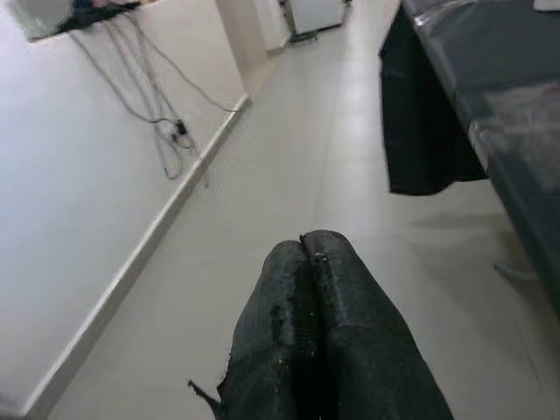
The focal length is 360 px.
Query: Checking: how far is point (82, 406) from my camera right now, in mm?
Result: Approx. 983 mm.
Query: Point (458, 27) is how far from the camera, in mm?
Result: Approx. 497 mm.
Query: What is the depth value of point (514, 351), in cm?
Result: Approx. 84.6 cm.
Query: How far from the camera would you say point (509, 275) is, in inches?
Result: Approx. 37.9 in.
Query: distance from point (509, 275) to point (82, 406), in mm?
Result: Approx. 1226 mm.
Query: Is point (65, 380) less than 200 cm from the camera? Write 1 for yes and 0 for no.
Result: 1
